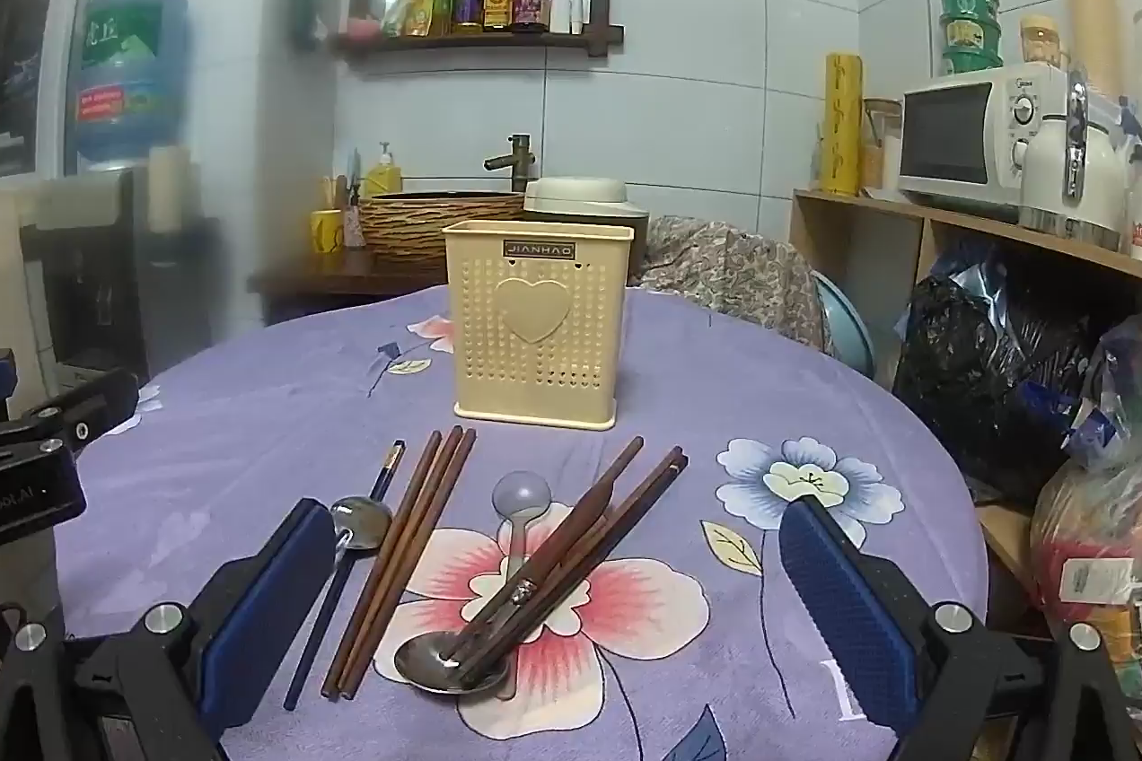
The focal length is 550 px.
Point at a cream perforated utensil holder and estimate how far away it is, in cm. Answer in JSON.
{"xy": [537, 293], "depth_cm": 40.4}
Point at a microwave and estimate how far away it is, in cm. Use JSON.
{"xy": [970, 126], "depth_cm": 71.5}
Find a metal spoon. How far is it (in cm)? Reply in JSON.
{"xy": [363, 520], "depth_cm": 29.5}
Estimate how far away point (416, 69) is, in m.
1.316
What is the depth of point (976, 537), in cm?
27.5
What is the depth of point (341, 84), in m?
1.330
